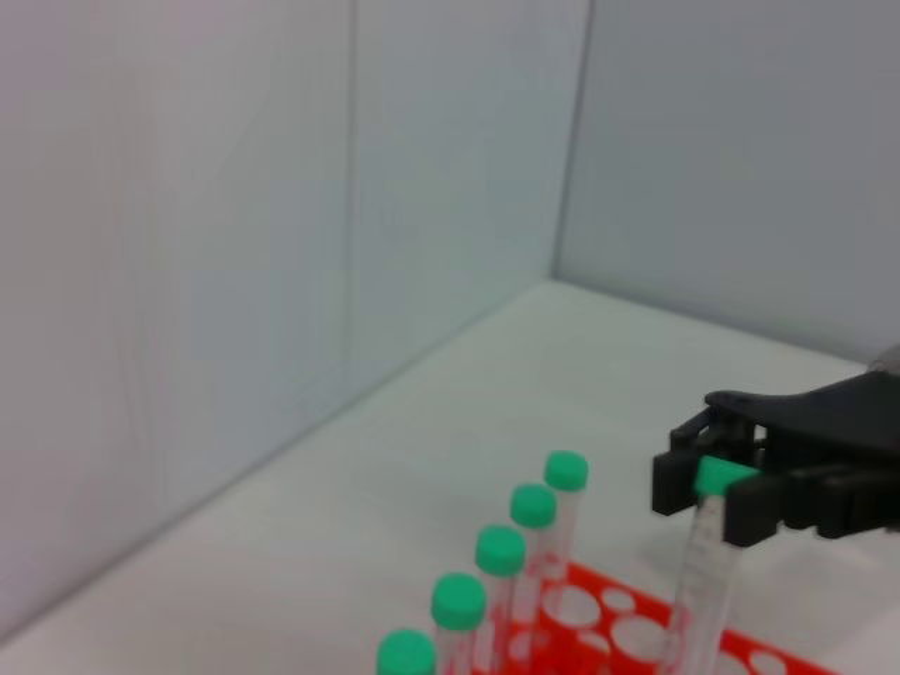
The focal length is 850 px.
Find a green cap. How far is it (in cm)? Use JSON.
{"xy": [457, 598], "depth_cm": 32.0}
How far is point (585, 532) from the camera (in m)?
0.548
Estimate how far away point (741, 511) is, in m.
0.313
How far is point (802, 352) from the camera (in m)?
0.824
